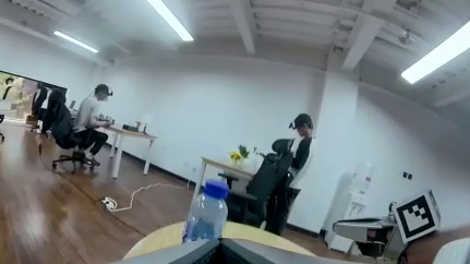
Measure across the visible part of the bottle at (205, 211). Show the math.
Real span ≈ 6.1 cm
Edges: (190, 208), (226, 215)
Span in pixels = √((226 - 190)² + (215 - 208)²) = 37 px
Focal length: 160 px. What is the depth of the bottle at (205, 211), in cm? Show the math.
Distance = focal length × real span / span in pixels = 160 × 6.1 / 37 = 26.4 cm
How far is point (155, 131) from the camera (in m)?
3.43
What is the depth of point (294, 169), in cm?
160.6
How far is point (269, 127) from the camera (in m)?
2.64
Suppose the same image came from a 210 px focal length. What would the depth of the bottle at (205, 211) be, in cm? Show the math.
Distance = focal length × real span / span in pixels = 210 × 6.1 / 37 = 34.6 cm
